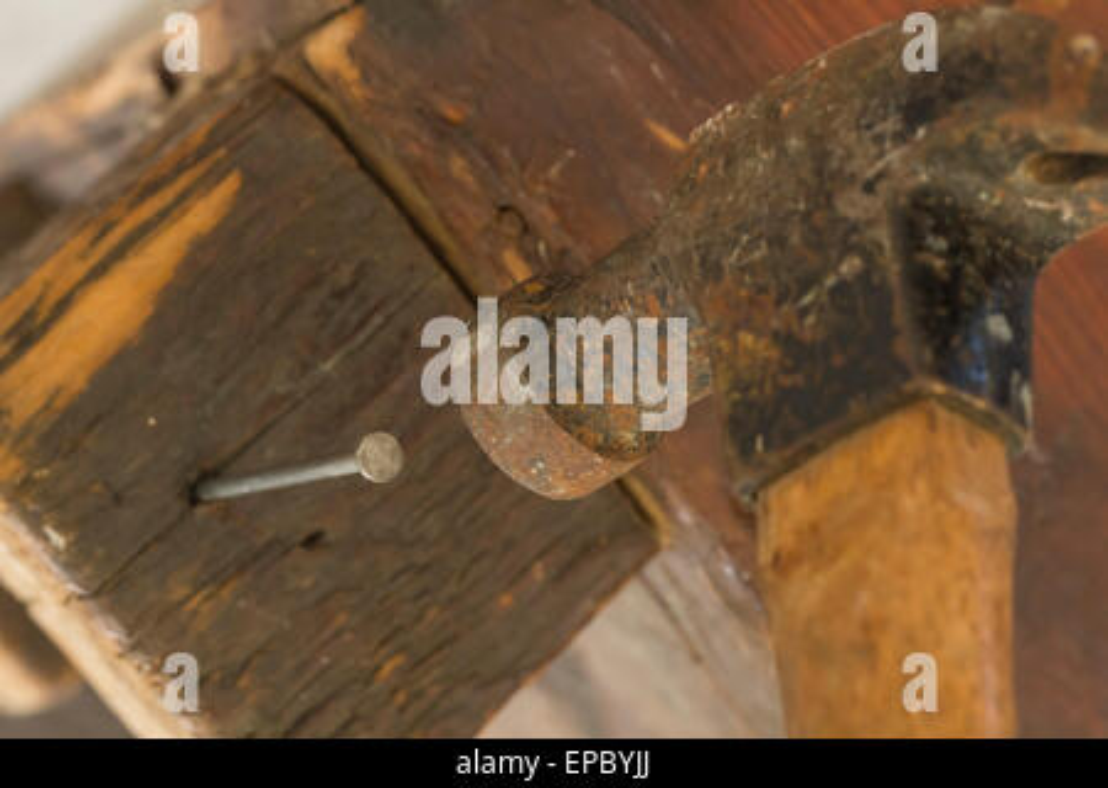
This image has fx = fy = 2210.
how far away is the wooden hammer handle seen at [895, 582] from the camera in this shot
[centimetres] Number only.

26.6

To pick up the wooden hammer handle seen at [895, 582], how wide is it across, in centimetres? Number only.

3.1

